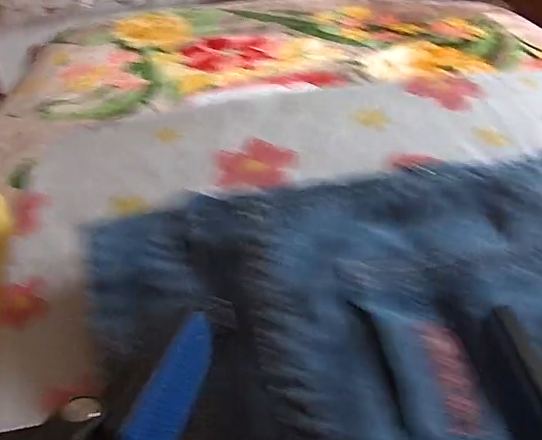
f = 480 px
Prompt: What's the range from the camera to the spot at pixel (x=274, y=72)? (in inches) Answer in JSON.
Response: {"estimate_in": 39.0}

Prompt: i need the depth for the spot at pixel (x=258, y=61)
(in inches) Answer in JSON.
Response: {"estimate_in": 40.7}

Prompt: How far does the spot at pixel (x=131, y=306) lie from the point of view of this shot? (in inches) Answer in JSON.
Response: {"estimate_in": 7.7}

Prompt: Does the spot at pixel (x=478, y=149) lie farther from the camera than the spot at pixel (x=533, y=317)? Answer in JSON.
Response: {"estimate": true}

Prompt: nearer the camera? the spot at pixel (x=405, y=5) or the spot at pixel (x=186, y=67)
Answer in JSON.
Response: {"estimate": "spot at pixel (x=186, y=67)"}

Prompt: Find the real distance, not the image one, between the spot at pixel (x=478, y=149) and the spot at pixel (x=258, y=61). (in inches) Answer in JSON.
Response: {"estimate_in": 31.7}

